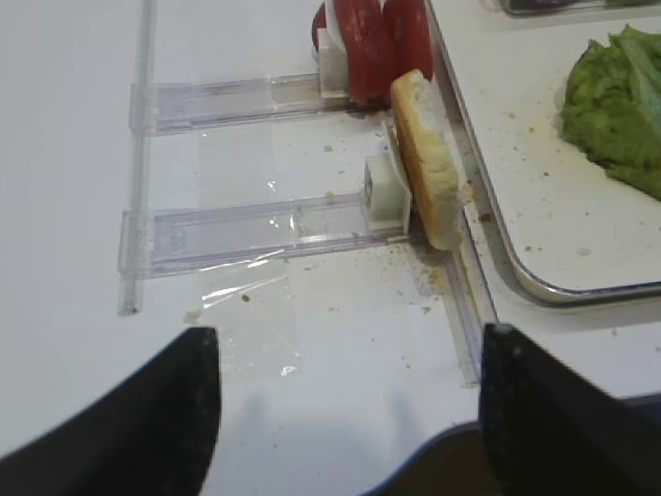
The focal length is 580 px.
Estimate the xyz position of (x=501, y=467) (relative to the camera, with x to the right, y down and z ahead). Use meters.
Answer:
(0.031, 0.040, 0.108)

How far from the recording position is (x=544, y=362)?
0.097 m

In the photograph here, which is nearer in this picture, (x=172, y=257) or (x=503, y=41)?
(x=172, y=257)

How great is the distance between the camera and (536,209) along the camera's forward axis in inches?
12.90

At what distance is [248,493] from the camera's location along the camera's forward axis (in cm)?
25.8

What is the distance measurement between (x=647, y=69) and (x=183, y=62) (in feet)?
0.954

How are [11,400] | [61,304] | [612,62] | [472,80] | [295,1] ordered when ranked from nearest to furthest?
[11,400] → [61,304] → [612,62] → [472,80] → [295,1]

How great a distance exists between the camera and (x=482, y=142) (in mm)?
354

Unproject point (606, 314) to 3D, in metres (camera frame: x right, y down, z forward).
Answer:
(0.140, 0.034, 0.297)

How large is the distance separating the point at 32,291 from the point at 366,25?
231mm

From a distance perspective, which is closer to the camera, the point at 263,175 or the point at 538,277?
the point at 538,277

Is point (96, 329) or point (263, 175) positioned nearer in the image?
point (96, 329)

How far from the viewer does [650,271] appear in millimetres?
305

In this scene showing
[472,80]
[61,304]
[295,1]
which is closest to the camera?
[61,304]

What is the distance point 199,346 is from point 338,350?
0.188 metres

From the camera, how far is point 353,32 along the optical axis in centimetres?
33.1

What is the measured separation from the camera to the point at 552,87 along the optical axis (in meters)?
0.376

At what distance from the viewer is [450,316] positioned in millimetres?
297

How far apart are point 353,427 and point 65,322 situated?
15.3 cm

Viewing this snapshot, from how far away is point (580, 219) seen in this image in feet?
1.061

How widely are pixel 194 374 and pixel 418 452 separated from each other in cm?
18.7

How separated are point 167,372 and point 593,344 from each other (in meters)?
0.249

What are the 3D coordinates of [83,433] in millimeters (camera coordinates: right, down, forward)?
(-32, 24, 79)
